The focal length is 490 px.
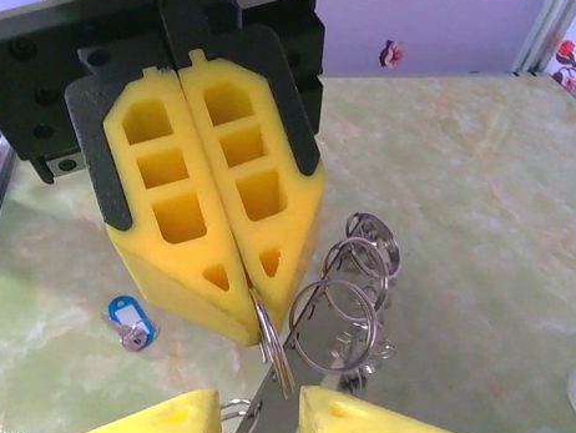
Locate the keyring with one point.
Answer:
(348, 265)

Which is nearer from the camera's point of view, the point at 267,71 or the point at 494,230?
the point at 267,71

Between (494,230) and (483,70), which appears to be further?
(483,70)

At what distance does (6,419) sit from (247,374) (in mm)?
158

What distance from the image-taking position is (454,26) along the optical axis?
29.15 inches

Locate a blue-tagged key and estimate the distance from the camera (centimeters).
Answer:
(132,323), 35.1 centimeters

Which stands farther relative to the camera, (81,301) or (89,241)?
(89,241)

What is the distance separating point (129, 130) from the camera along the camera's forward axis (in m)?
0.111

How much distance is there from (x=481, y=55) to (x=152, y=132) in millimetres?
783

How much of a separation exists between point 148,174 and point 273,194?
0.097ft

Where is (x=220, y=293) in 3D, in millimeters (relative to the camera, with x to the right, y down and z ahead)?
(-15, 16, 103)

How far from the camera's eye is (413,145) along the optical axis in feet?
1.850

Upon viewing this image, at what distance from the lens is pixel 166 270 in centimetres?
10.2

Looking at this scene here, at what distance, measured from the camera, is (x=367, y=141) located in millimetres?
559

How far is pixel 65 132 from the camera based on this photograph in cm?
14.1

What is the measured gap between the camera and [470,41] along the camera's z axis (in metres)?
0.765

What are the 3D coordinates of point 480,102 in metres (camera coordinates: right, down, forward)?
(0.250, -0.148, 0.653)

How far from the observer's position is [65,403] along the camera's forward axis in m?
0.305

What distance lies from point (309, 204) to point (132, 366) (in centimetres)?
26.9
